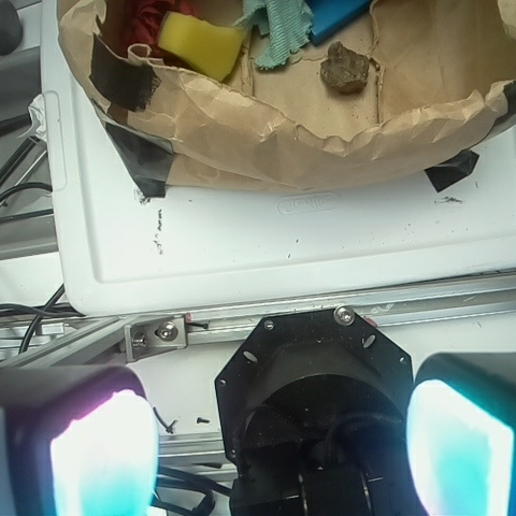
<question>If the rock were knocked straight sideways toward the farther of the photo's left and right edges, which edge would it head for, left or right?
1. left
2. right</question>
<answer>1.</answer>
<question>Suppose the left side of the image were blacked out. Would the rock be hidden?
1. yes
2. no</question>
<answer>2.</answer>
